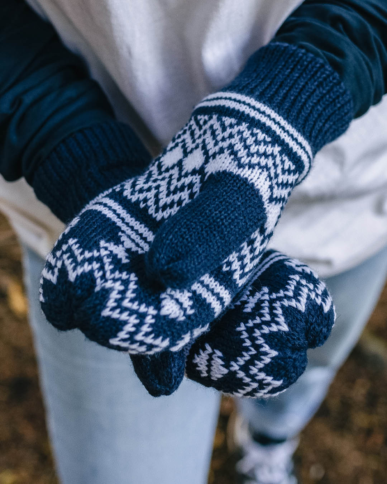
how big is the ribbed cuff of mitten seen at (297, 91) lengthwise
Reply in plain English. That's around 86 mm.
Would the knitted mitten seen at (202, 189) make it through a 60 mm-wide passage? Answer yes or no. no
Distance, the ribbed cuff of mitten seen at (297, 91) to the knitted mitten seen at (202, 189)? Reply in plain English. ~106 mm
